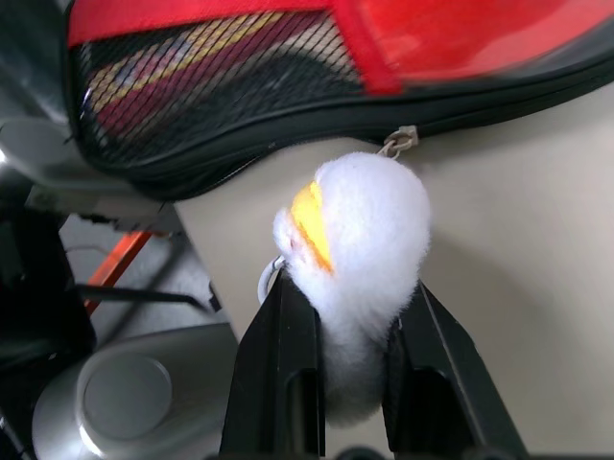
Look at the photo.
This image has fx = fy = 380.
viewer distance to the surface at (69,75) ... 16.1 cm
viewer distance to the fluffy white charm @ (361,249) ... 6.6 cm
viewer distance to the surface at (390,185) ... 7.1 cm
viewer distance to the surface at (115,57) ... 15.5 cm
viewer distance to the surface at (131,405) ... 25.0 cm
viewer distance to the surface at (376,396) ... 7.2 cm
